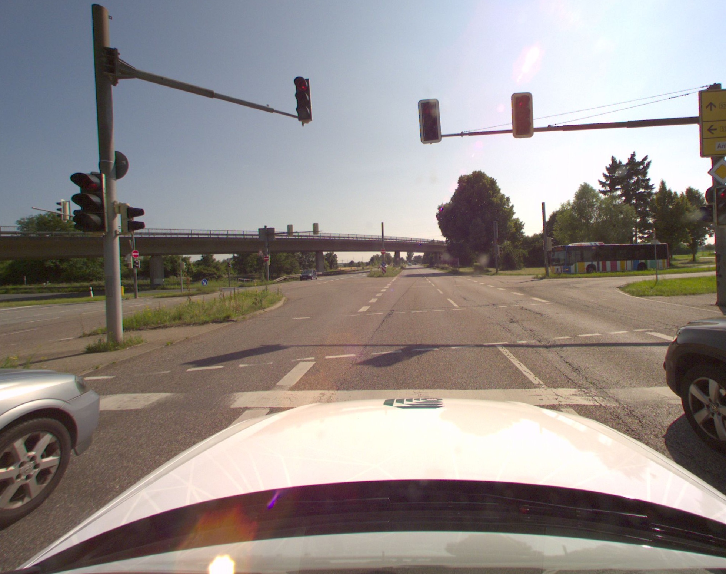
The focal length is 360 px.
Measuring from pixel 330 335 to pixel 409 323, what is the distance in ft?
7.34

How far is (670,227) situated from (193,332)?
5978 centimetres

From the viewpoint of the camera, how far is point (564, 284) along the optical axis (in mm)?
20751

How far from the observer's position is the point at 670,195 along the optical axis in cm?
4583

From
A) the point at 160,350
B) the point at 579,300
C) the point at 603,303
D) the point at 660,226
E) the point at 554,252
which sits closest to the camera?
the point at 160,350

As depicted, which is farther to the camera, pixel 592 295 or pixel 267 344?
pixel 592 295

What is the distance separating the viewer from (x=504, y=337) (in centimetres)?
700

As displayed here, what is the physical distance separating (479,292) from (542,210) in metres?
16.1

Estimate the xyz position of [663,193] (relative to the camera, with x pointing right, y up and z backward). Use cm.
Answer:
(4357, 1321, -4632)

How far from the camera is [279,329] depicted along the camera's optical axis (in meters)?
9.25

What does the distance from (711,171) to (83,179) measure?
52.8 feet

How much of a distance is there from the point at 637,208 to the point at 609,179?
7517 millimetres

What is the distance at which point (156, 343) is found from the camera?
321 inches

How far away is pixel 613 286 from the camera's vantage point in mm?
18300

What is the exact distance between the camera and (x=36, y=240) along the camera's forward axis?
42.8 m

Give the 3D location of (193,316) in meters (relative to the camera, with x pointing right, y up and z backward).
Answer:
(-4.76, -0.80, -11.08)

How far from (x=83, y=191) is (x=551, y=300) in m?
13.7

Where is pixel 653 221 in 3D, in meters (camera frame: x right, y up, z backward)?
(45.08, 9.79, -49.96)

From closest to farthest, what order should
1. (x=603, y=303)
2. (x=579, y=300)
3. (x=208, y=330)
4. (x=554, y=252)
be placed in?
(x=208, y=330)
(x=603, y=303)
(x=579, y=300)
(x=554, y=252)

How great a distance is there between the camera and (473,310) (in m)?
11.0

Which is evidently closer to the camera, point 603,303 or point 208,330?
point 208,330

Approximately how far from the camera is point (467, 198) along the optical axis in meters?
49.0
